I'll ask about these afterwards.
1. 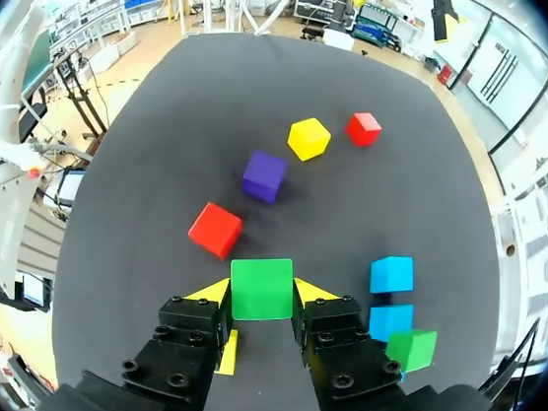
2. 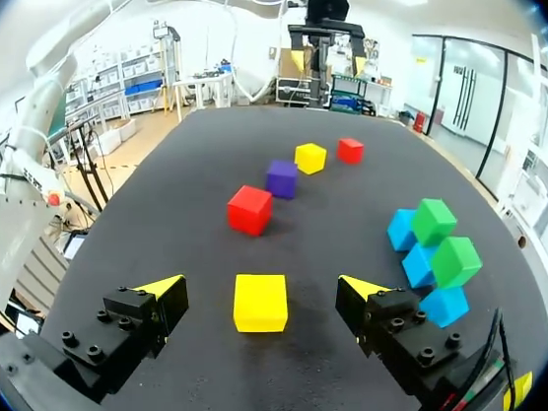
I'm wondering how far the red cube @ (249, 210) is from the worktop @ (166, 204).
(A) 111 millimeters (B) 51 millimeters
(A)

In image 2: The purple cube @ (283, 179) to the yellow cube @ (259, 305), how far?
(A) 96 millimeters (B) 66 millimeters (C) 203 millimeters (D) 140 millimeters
(D)

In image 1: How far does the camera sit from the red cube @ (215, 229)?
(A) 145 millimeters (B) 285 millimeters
(A)

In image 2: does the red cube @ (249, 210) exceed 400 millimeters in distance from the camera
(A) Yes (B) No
(B)

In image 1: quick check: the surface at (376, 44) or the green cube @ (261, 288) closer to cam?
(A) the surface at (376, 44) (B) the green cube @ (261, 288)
(B)

